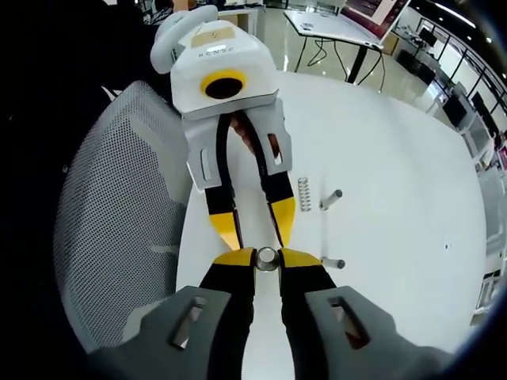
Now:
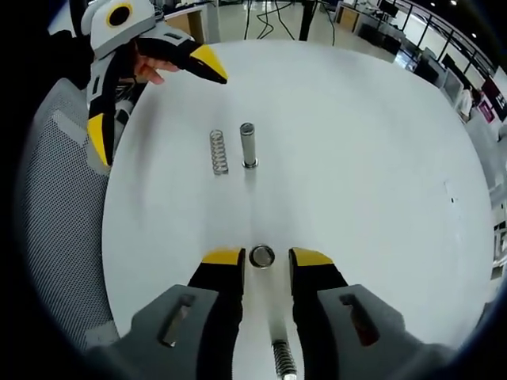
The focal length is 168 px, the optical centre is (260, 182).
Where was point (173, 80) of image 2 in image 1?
hidden
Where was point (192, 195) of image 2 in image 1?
hidden
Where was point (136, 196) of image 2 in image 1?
hidden
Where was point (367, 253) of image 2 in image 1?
[380, 279]
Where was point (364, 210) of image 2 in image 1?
[384, 252]
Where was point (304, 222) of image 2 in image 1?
[350, 255]
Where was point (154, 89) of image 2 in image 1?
hidden
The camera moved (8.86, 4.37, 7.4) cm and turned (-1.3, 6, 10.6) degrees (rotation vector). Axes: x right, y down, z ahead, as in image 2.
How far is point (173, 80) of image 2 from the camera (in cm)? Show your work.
Same point in image 1: hidden, so can't triangulate
Estimated depth ≈ 26.3 cm
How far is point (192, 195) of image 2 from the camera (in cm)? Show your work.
Same point in image 1: hidden, so can't triangulate
Estimated depth ≈ 16.3 cm
